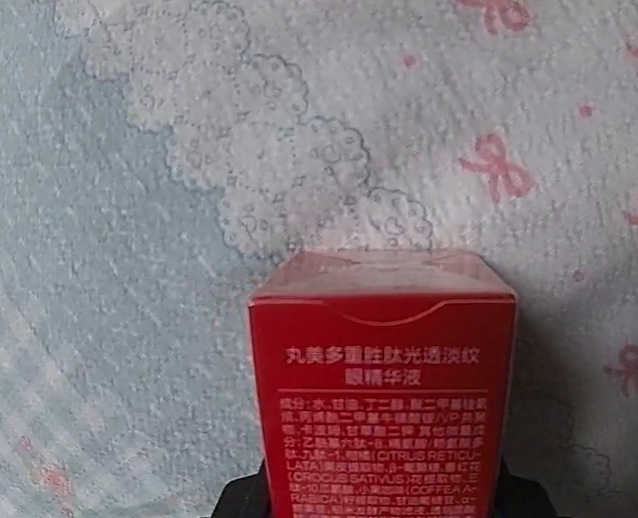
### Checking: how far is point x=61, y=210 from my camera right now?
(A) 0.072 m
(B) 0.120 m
(B)

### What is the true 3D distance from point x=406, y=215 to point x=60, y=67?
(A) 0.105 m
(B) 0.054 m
(A)

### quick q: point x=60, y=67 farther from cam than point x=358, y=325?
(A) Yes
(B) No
(A)

